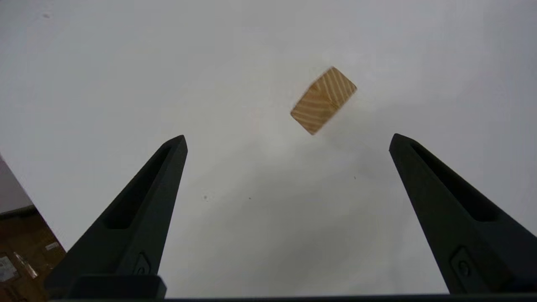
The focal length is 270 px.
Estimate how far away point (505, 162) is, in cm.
19.5
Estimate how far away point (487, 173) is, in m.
0.197
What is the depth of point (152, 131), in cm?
22.9
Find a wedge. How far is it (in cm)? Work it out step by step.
Pixel: (324, 100)
Edge pixels: (300, 123), (345, 76)
Apparent size = sqrt((345 - 300)^2 + (123 - 76)^2) = 65 px
Physical size: about 4.9 cm
Depth = focal length * physical size / apparent size = 270 * 4.9 / 65 = 20.4 cm
